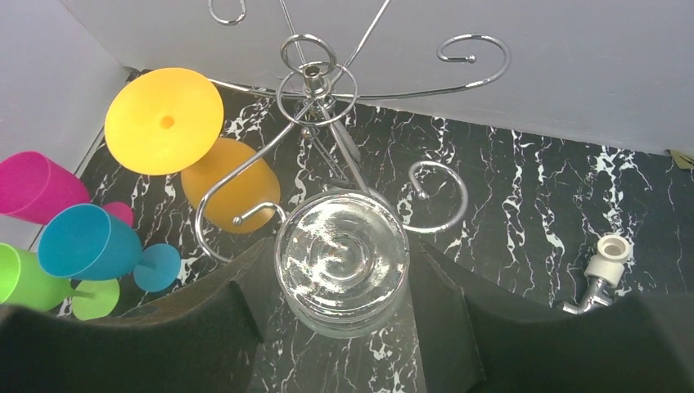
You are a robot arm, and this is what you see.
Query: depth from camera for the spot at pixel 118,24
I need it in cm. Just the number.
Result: 60.9
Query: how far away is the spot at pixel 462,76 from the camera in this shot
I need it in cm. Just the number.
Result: 51.6
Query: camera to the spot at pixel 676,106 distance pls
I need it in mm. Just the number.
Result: 467
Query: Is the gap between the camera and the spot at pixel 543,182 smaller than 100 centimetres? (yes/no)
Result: yes
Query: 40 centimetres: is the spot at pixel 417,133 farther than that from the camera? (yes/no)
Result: yes
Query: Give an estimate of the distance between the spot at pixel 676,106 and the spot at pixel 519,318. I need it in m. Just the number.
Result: 0.594
